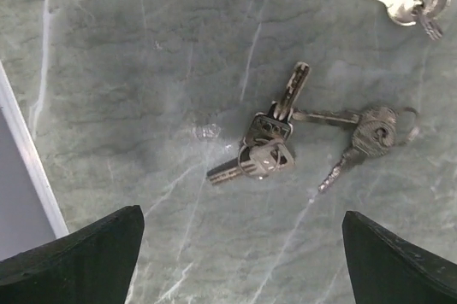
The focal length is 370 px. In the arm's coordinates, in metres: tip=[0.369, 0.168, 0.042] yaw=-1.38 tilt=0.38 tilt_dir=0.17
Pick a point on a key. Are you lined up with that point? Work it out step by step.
Key: pixel (262, 160)
Going straight down, the gripper lands at: (244, 181)
Offset right in the image ≈ 0.009 m
Offset up in the image ≈ 0.014 m
Image right, in the arm's axes = (cos(yaw), sin(yaw)) = (cos(-1.38), sin(-1.38)) = (0.190, -0.982)
Image up, in the arm's axes = (-sin(yaw), cos(yaw)) = (0.982, 0.190)
Move = offset right × image right + offset up × image up = 0.009 × (0.190, -0.982) + 0.014 × (0.982, 0.190) = (0.015, -0.006) m
Target = tip + move = (0.369, 0.168) + (0.015, -0.006) = (0.384, 0.162) m
Distance to move = √(0.015² + (-0.006)²) = 0.016 m
Lined up (within 0.02 m)? 0.016 < 0.02, so yes
